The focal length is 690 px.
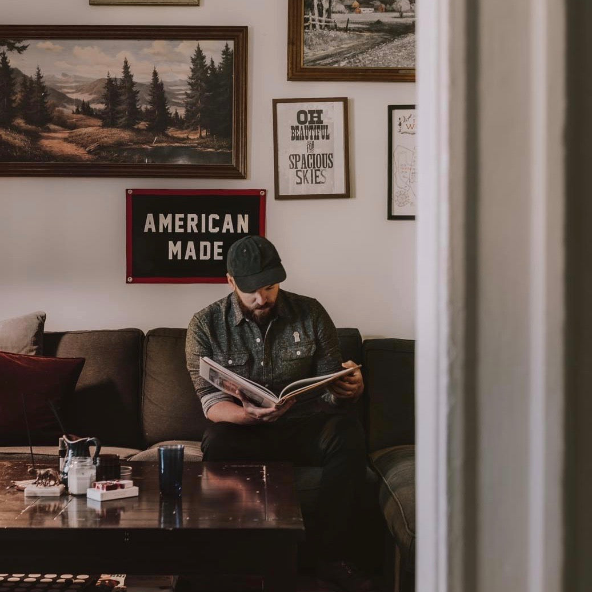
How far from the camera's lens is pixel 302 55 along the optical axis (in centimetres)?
311

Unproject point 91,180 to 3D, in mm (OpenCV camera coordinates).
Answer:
(-935, -527, 3155)

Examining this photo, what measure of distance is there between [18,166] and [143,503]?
2058 mm

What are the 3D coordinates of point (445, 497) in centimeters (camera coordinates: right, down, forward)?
(7, 9, 31)

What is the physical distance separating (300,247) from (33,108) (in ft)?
4.51

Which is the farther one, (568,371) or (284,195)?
(284,195)

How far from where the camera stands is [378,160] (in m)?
3.13

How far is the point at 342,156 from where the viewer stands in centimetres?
313

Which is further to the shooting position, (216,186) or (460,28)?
(216,186)

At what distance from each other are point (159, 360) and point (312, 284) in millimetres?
775

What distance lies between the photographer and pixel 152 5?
313 centimetres

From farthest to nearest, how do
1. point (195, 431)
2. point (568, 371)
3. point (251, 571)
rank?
point (195, 431) > point (251, 571) > point (568, 371)

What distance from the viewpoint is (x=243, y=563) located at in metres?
1.43

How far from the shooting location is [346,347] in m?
2.77

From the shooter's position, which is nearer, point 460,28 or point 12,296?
point 460,28

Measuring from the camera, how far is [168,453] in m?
1.66

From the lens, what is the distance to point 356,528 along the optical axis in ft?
7.64

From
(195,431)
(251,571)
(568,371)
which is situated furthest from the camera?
(195,431)

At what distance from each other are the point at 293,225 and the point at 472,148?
2.83 m

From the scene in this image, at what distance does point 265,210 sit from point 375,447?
1172 mm

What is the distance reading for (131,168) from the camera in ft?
10.2

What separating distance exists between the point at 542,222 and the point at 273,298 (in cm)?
220

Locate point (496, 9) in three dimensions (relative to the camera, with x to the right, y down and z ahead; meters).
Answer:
(0.09, -0.13, 0.31)
